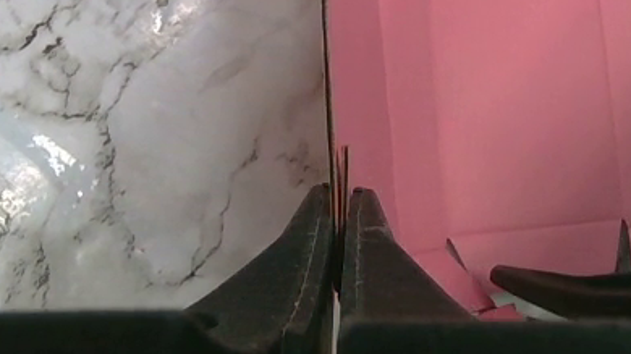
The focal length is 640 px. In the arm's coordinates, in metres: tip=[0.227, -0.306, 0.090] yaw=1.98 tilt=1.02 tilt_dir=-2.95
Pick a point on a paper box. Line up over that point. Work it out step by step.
Paper box: at (494, 99)
Spot straight below the gripper: (281, 199)
Error right in the picture ≈ 0.079 m
Error up in the picture ≈ 0.037 m
Picture right, in the arm's axes = (cos(yaw), sin(yaw)) = (cos(1.98), sin(1.98)) = (-0.398, 0.917)
Picture up, in the arm's axes = (-sin(yaw), cos(yaw)) = (-0.917, -0.398)
Move = error right × picture right + error up × picture up = 0.079 × (-0.398, 0.917) + 0.037 × (-0.917, -0.398) = (-0.065, 0.058) m
New position = tip + move = (0.227, -0.306) + (-0.065, 0.058) = (0.162, -0.248) m
Distance to move = √((-0.065)² + 0.058²) = 0.087 m
Lined up already (within 0.02 m)? 0.087 ≥ 0.02, so no
